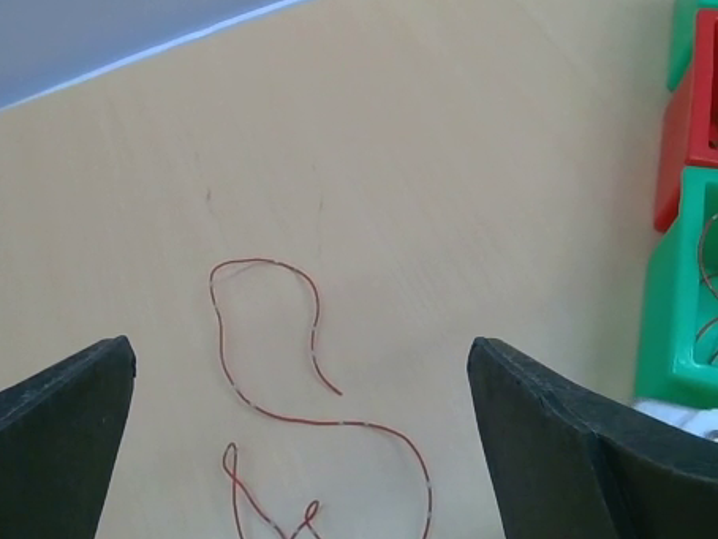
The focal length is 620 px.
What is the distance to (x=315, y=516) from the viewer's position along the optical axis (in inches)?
12.78

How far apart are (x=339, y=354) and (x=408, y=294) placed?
0.058 metres

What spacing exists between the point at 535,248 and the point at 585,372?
84 millimetres

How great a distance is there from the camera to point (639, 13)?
0.492 metres

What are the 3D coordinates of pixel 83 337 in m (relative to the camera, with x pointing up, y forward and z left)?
(-0.043, 0.380, 0.174)

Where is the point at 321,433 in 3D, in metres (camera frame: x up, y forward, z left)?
(-0.093, 0.346, 0.021)

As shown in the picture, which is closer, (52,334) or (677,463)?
(677,463)

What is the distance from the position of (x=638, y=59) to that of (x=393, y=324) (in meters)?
0.281

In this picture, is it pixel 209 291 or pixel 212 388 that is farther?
pixel 209 291

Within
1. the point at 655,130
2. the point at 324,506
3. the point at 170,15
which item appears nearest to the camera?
the point at 324,506

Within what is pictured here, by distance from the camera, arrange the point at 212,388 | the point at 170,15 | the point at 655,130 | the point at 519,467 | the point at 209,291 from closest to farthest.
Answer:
the point at 519,467 → the point at 212,388 → the point at 209,291 → the point at 655,130 → the point at 170,15

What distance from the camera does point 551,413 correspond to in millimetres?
101

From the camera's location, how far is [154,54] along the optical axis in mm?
499

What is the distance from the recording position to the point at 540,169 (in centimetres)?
42.6

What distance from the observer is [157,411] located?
1.165 ft

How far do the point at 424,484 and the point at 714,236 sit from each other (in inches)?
8.33

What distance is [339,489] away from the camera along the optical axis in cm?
33.1

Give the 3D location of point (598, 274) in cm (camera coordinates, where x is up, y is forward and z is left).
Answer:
(-0.3, 38.6, -14.6)

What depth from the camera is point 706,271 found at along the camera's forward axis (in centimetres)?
38.0

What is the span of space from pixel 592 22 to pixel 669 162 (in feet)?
0.542

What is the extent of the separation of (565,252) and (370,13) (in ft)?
0.844

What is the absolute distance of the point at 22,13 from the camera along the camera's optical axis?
434 mm

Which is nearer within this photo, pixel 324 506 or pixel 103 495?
pixel 103 495
